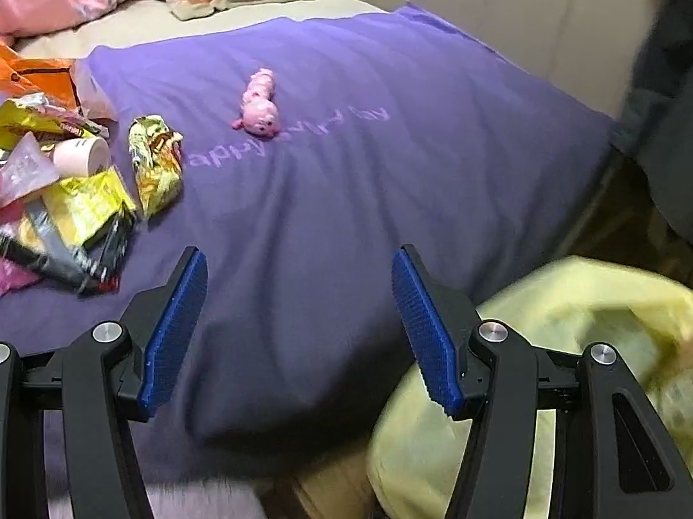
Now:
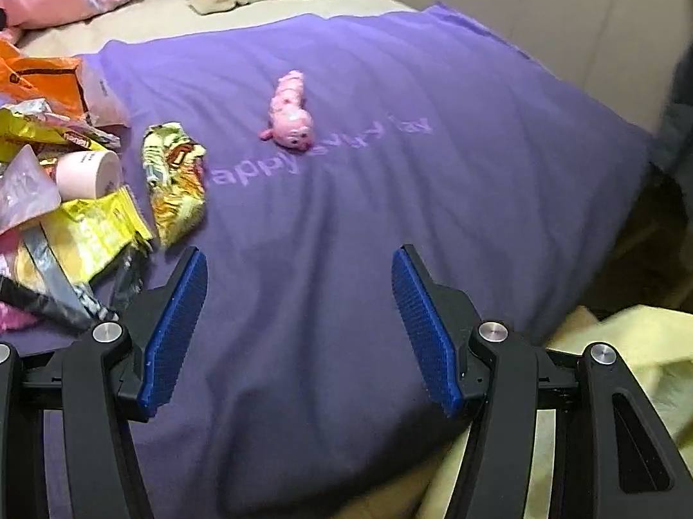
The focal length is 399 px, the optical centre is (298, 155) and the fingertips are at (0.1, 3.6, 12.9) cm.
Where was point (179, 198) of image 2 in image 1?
[159, 174]
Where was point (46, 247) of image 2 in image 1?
[45, 216]
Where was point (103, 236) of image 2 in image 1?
[95, 207]
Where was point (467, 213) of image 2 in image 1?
[419, 189]
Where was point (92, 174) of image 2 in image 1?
[85, 157]
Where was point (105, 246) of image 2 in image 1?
[96, 215]
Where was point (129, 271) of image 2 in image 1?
[116, 234]
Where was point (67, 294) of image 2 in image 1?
[63, 254]
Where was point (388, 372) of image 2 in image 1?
[339, 314]
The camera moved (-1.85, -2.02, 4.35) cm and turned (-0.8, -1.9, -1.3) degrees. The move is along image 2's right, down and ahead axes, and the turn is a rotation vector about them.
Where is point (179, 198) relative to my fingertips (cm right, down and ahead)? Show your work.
In image 1: (159, 174)
Lens distortion: small
Corrected for the turn = (159, 174) rotated by (0.8, 1.9, 1.3) degrees = (173, 165)
Parallax in y = 165 - 198 = -33 px
Pixels from centre = 165 - 155 = 10 px
Depth = (focal length * move down - pixels from centre * move ahead) / parallax = (399 * (-2.02) - 10 * 4.35) / (-33) = (-805.98 - 43.5) / (-33) = -849.48 / (-33) = 25.7 cm
Right of the camera ≈ -8.0 cm
Down from the camera ≈ 2.9 cm
From the fingertips = (right, down, depth) - fingertips = (-8.0, 2.9, 25.7) - (0.1, 3.6, 12.9) = (-8.1, -0.7, 12.8) cm
Between the fingers? no
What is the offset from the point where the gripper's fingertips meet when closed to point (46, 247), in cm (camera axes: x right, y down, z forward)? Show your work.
In image 1: (45, 216)
Lens distortion: too large to triangulate
Estimated depth ≈ 21.2 cm
Right of the camera ≈ -16.1 cm
Down from the camera ≈ 5.9 cm
From the fingertips = (right, down, depth) - fingertips = (-16.1, 5.9, 21.2) - (0.1, 3.6, 12.9) = (-16.2, 2.3, 8.3) cm
Between the fingers? no
